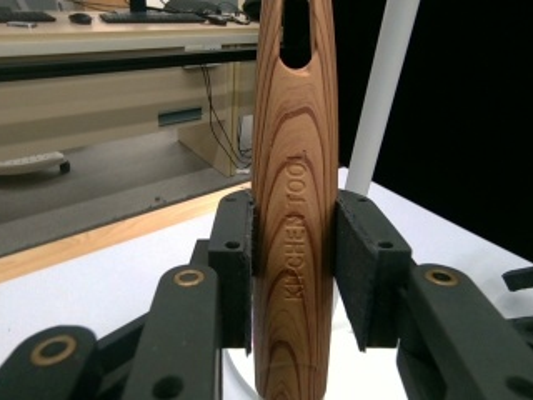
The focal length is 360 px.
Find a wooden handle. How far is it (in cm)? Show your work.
Position in the image: (295, 139)
Opposite edges: (255, 200), (333, 200)
Apparent size = 333 − 255 = 78 px
Real size ≈ 2.1 cm
Depth = focal length × real size / apparent size = 360 × 2.1 / 78 = 9.7 cm
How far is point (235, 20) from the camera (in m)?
1.682
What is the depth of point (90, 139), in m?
1.416
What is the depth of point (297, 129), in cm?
9.1
